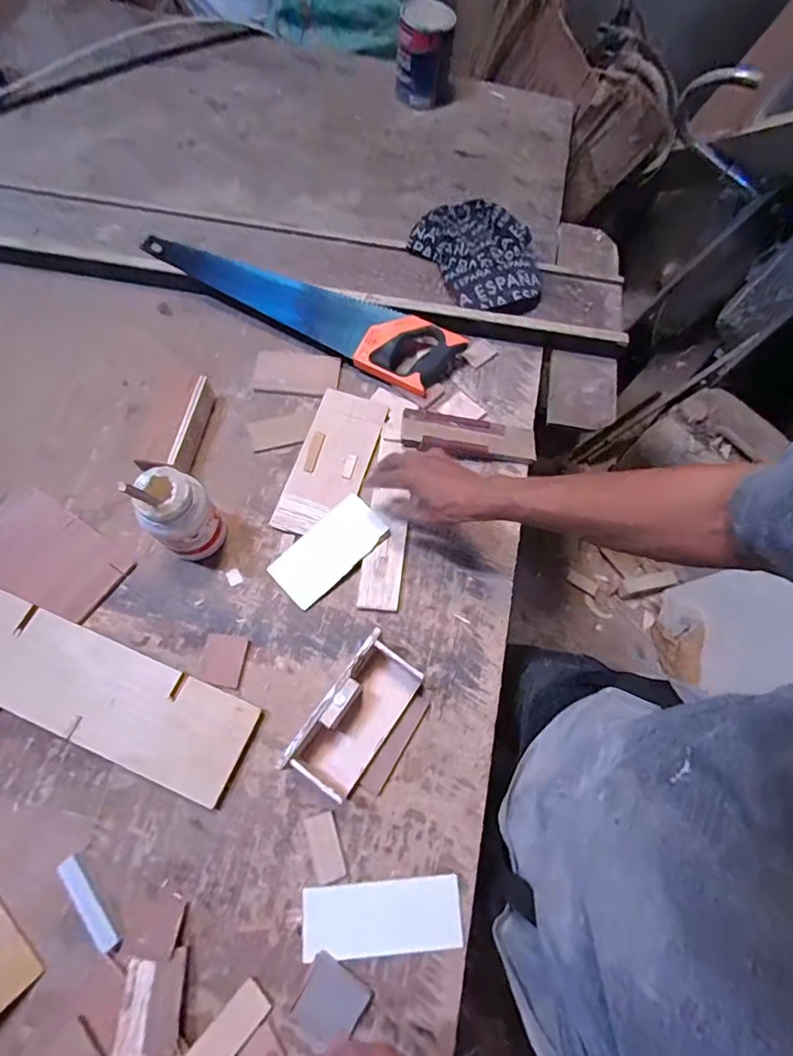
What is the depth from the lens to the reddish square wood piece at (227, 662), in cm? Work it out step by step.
Edge pixels: (229, 635), (216, 687)
True span across the view ≈ 6.5 cm
Span in the image = √((229 - 216)² + (687 - 635)²) = 54 px
Focal length ≈ 500 px
Distance = focal length · true span / span in the image = 500 · 6.5 / 54 = 60.2 cm
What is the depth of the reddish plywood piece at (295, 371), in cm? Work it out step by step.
Edge pixels: (254, 369), (339, 378)
True span across the view ≈ 13.5 cm
Span in the image = √((339 - 254)² + (378 - 369)²) = 85 px
Distance = focal length · true span / span in the image = 500 · 13.5 / 85 = 79.4 cm
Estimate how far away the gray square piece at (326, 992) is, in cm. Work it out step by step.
Edge pixels: (349, 970), (307, 1038)
True span across the view ≈ 7.8 cm
Span in the image = √((349 - 307)² + (1038 - 970)²) = 80 px
Distance = focal length · true span / span in the image = 500 · 7.8 / 80 = 48.8 cm
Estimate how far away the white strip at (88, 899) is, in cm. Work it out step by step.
Edge pixels: (63, 860), (113, 952)
True span across the view ≈ 10.7 cm
Span in the image = √((113 - 63)² + (952 - 860)²) = 105 px
Distance = focal length · true span / span in the image = 500 · 10.7 / 105 = 51.0 cm
